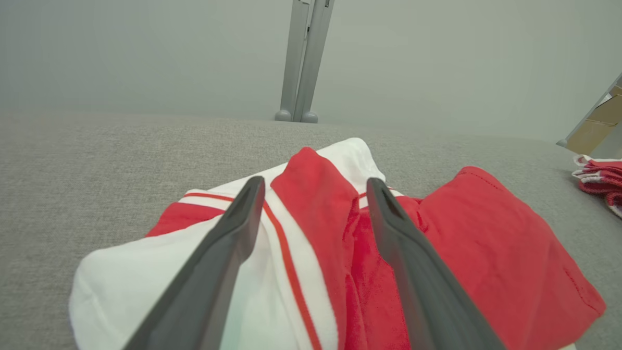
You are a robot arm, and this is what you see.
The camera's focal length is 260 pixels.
The surface at (98,86) vs the surface at (535,343): how much deeper into the scene is the first?
[1] 35.3 centimetres [2] 21.4 centimetres
Answer: 1
Report the depth value at the surface at (519,287).
[1] 32.6 centimetres [2] 49.0 centimetres [3] 21.7 centimetres [4] 14.5 centimetres
Answer: 4
How much distance separates the camera from the grey metal post at pixel (309,56)?
[1] 117.6 centimetres [2] 256.1 centimetres [3] 54.0 centimetres
Answer: 3
Between the grey metal post at pixel (309,56) and the surface at (107,22), what's the distance?
[1] 9.8 centimetres [2] 19.2 centimetres [3] 5.0 centimetres [4] 37.9 centimetres
Answer: 4
Which of the surface at (66,181) and the surface at (282,97) is at the front, depth-wise?
[1] the surface at (282,97) [2] the surface at (66,181)
Answer: 2
